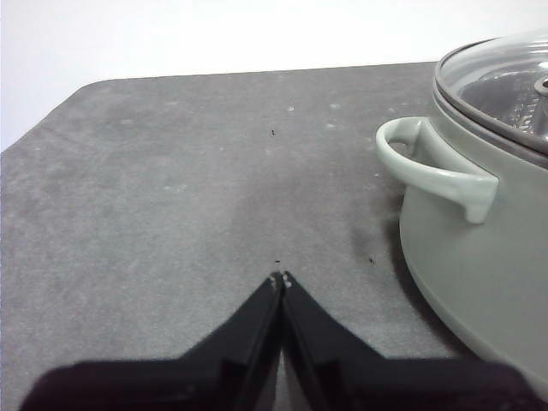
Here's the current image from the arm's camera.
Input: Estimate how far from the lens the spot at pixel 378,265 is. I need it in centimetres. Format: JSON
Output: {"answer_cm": 30}
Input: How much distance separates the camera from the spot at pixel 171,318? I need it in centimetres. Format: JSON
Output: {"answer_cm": 27}
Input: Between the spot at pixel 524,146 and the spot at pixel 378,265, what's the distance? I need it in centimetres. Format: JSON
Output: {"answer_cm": 16}
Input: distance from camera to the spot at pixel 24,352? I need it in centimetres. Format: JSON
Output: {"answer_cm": 25}
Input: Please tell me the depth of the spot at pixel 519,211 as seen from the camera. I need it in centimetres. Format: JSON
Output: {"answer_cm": 16}
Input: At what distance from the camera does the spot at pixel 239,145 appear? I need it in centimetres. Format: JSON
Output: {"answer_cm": 48}
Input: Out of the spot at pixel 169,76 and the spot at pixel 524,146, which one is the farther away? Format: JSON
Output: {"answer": "spot at pixel 169,76"}
